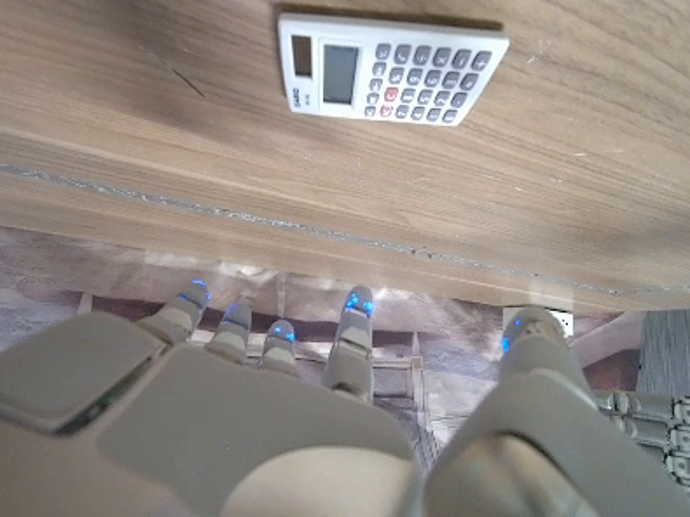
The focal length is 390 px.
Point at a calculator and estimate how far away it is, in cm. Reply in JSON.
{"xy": [378, 70], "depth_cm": 15.9}
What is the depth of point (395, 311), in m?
0.775
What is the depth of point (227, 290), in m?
0.629
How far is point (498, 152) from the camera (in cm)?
22.8
